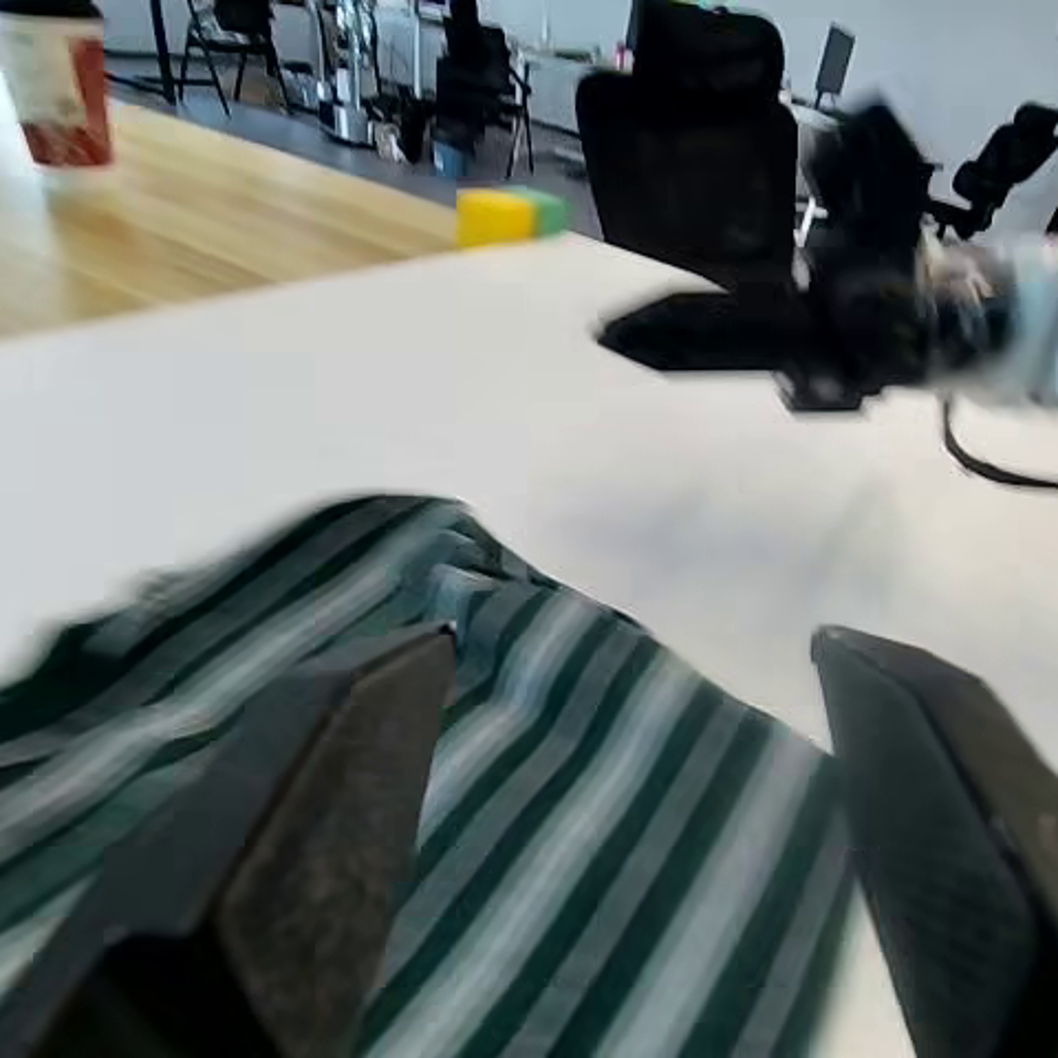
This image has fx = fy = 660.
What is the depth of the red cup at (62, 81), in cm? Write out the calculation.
Physical span ≈ 7.1 cm
Endpoints: (7, 87), (106, 78)
Span in pixels = √((106 - 7)² + (87 - 78)²) = 99 px
Depth = focal length × physical span / span in pixels = 660 × 7.1 / 99 = 47.3 cm
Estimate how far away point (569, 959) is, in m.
0.154
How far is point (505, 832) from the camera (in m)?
0.174
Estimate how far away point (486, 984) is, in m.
0.147
